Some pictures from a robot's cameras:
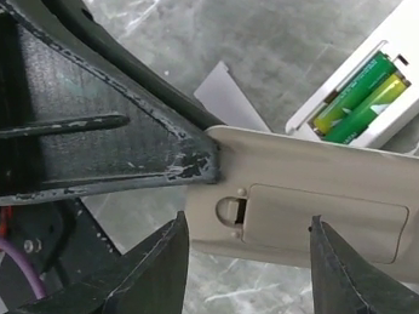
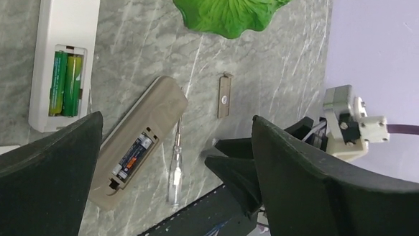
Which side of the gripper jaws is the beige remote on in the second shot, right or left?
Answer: Left.
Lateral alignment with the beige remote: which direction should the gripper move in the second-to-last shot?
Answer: Right.
